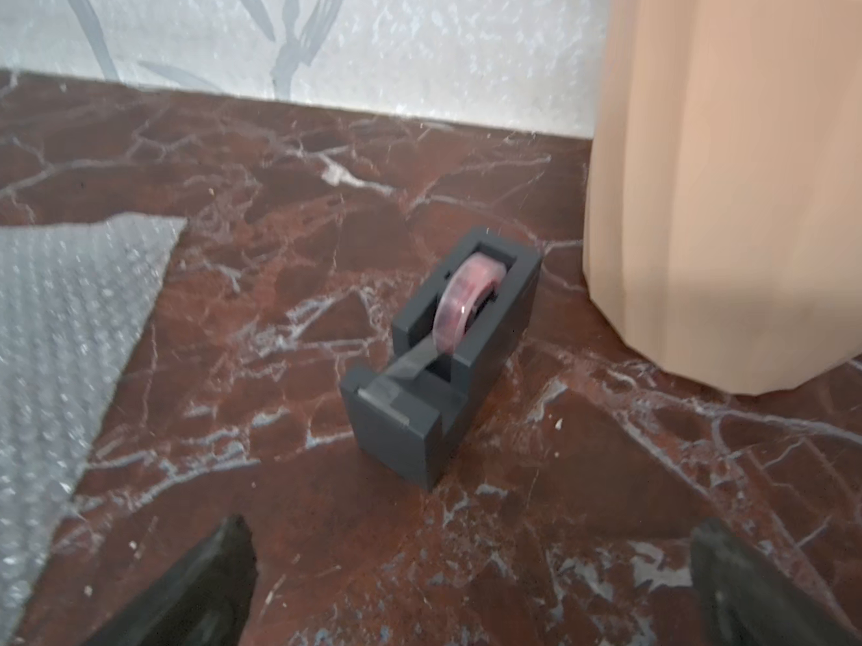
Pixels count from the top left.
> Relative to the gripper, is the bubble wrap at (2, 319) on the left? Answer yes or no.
yes
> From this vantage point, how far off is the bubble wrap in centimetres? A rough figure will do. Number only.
26
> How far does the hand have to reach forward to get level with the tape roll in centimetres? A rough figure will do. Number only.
13
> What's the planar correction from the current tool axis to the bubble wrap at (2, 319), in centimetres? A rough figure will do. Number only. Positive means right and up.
(-28, -5)
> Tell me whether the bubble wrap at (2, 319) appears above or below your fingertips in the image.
above
